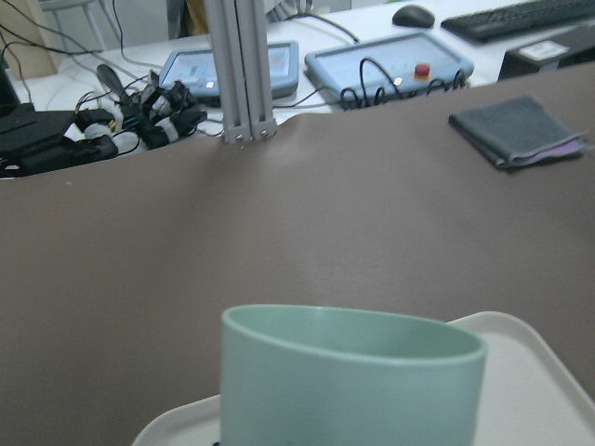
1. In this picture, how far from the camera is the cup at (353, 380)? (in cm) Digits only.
10.2
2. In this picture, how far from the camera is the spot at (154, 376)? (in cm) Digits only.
33.3
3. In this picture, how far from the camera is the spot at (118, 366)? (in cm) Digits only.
34.1
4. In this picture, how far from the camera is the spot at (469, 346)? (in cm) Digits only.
20.8
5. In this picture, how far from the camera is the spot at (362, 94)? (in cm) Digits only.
72.7
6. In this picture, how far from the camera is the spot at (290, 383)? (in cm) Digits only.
10.5
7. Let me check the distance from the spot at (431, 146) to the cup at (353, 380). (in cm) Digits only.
48.5
